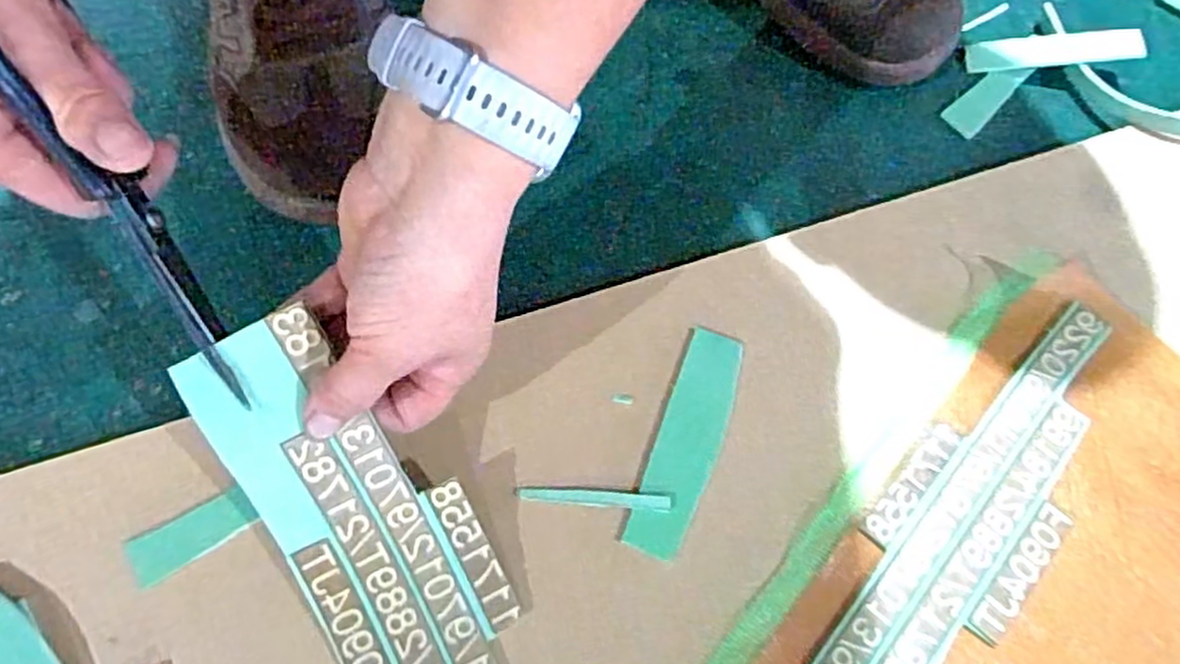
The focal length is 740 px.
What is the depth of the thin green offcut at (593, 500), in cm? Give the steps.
Endpoints: (516, 490), (671, 504)
Actual size: about 7.0 cm
Size in pixels = sqrt((671 - 516)^2 + (504 - 490)^2) = 156 px
Distance from the camera = focal length * actual size / size in pixels = 740 * 7.0 / 156 = 33.2 cm
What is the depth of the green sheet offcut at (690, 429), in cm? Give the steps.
Endpoints: (726, 335), (648, 555)
Actual size: about 10.8 cm
Size in pixels = sqrt((726 - 648)^2 + (555 - 335)^2) = 233 px
Distance from the camera = focal length * actual size / size in pixels = 740 * 10.8 / 233 = 34.3 cm
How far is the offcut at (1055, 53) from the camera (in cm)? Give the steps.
Endpoints: (964, 58), (1145, 42)
Actual size: about 10.6 cm
Size in pixels = sqrt((1145 - 964)^2 + (58 - 42)^2) = 182 px
Distance from the camera = focal length * actual size / size in pixels = 740 * 10.6 / 182 = 43.1 cm
